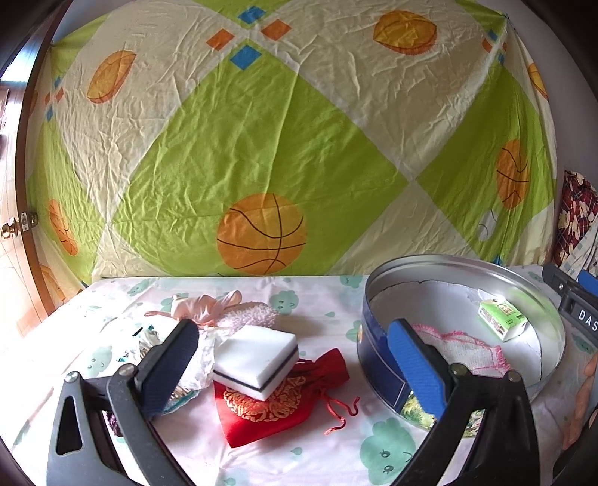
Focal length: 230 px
how far away is the red embroidered pouch at <278, 405> from the camera in this shot
Don't use digits. -> fifteen centimetres
Please verify whether the lens is less than 30 centimetres from the pink-edged cloth at <467, 349>. True or false? -> true
What's the depth to the spot at pixel <412, 249>? Don't use digits. -> thirty-nine centimetres
Is the basketball-print sheet at <261, 149> or is the spot at pixel <293, 382> the farther one from the camera? -> the basketball-print sheet at <261, 149>
How far back from the lens is the spot at pixel <141, 374>? Don't use digits. -> six centimetres
